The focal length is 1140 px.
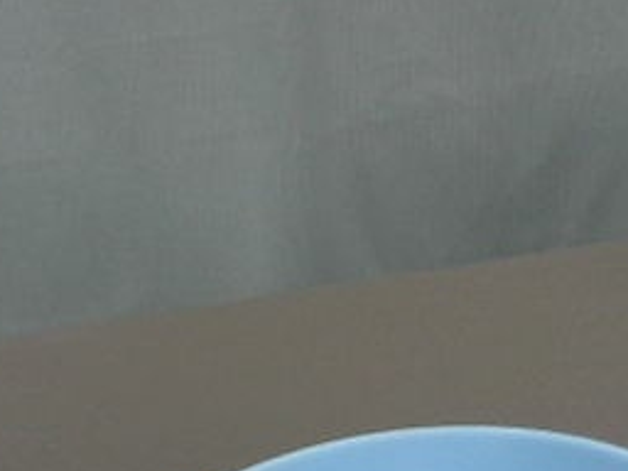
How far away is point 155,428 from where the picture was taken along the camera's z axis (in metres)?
0.407

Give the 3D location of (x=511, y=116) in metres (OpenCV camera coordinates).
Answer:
(0.188, -0.114, 1.079)

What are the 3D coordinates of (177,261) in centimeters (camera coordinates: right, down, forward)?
(-13.0, 2.4, 110.3)

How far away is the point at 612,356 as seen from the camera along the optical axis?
39.8 cm

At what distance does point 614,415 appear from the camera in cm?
35.6

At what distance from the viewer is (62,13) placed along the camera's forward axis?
1.057 m

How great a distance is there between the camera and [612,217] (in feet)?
3.613

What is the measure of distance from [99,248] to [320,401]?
727 mm

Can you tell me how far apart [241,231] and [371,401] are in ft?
2.325

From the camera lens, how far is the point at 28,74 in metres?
1.068

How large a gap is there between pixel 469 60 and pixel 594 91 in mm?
123

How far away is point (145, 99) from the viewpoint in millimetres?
1072

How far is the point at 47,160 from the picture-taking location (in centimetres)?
108.3

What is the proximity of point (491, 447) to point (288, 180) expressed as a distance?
0.904 metres

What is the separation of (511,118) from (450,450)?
0.914m

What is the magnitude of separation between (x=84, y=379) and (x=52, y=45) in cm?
66.3

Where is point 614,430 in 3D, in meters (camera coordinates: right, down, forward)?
(0.092, 0.060, 0.347)

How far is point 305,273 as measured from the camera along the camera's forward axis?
3.638 feet
